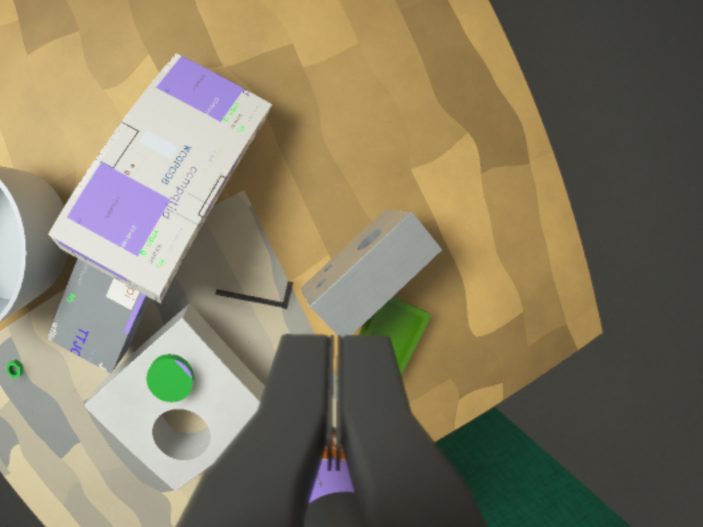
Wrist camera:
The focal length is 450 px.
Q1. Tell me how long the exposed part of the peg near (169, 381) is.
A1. 1 cm

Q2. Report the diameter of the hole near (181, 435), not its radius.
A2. 4 cm

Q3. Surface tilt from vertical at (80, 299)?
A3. 90°

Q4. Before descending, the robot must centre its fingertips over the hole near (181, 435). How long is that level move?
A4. 15 cm

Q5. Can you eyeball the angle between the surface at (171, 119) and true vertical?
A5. 67°

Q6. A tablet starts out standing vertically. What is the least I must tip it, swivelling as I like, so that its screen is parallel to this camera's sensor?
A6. 74°

